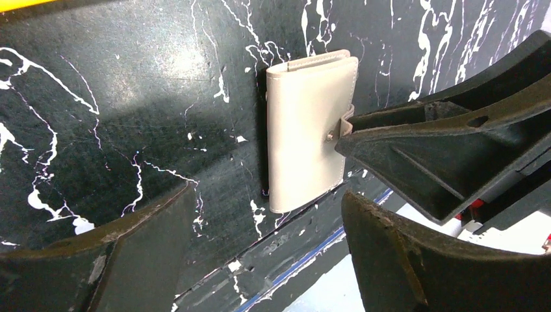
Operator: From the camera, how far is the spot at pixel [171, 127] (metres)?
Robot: Its depth is about 0.15 m.
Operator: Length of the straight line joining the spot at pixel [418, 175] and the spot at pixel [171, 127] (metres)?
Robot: About 0.15 m apart.
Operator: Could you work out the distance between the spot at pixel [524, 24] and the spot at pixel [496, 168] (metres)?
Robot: Around 0.44 m, point to point.
